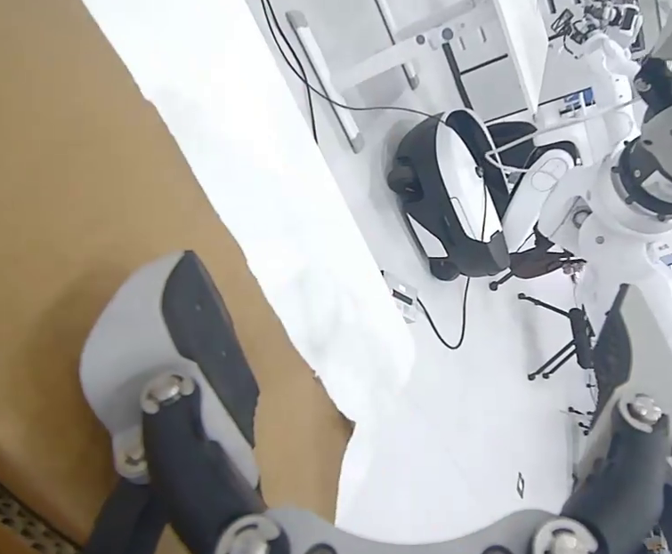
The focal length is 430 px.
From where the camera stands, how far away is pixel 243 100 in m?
0.37

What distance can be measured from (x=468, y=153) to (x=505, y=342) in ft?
4.63

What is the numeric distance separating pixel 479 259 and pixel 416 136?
0.58m

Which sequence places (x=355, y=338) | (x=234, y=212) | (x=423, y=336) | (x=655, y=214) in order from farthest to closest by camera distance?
(x=423, y=336) → (x=355, y=338) → (x=234, y=212) → (x=655, y=214)

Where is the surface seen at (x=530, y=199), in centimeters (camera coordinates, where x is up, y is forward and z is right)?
(31.6, 162.5, 78.7)

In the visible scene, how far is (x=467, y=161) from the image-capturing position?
1686 millimetres

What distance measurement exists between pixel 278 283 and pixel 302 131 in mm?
157

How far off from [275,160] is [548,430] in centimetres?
336.7

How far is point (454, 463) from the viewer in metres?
1.85

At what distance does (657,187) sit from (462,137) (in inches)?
66.48

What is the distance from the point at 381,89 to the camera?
71.67 inches

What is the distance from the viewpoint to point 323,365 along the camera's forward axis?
0.40 metres

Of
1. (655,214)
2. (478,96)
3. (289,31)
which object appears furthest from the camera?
(478,96)

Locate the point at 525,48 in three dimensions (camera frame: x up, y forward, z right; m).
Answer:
(0.714, 1.220, 0.580)

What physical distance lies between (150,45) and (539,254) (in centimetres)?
250.3

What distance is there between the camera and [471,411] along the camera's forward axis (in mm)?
2060

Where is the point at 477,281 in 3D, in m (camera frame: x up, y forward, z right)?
(-0.026, 2.414, 0.829)

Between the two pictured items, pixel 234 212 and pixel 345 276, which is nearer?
pixel 234 212

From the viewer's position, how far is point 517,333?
282.3 cm

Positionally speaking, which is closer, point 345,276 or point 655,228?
point 655,228

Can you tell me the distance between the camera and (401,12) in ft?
7.01

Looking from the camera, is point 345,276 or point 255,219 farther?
point 345,276

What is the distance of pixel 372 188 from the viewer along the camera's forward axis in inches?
63.36
